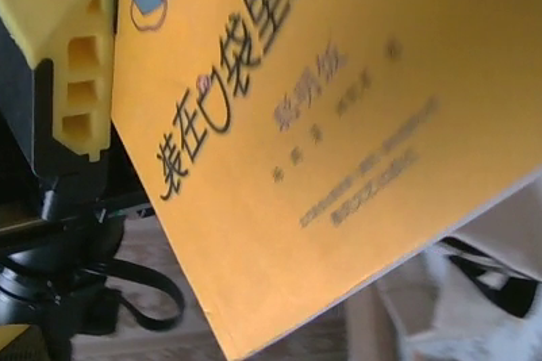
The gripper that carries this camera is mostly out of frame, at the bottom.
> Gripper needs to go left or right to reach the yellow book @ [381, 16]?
Right, no doubt.
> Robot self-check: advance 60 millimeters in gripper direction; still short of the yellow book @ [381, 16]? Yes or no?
no
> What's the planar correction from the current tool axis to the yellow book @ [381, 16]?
The gripper should go 13 millimeters to the right and 53 millimeters up.
